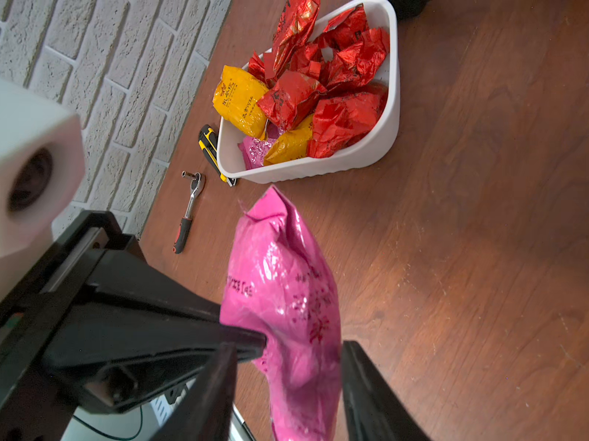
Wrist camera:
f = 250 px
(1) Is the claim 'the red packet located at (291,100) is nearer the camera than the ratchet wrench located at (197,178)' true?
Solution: yes
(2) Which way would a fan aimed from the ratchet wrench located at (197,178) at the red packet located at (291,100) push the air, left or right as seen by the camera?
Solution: right
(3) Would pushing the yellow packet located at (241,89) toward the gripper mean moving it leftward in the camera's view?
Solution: no
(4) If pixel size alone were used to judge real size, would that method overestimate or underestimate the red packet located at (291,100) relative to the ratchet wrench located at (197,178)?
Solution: overestimate
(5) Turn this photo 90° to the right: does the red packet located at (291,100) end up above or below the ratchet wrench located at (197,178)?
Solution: below
